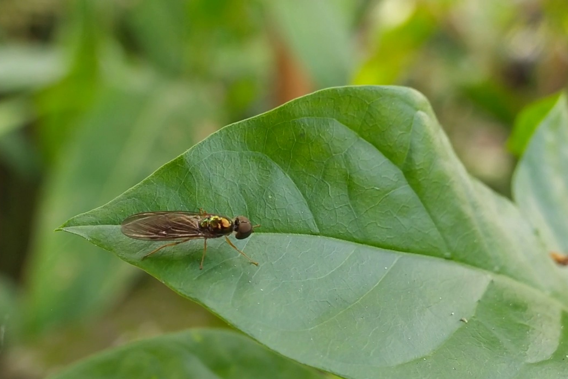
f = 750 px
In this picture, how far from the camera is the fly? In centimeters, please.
5.8 cm.
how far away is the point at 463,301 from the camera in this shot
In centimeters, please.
4.8 cm.
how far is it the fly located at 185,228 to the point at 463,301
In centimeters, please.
2.2 cm.
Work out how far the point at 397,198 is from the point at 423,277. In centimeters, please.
0.5 cm.
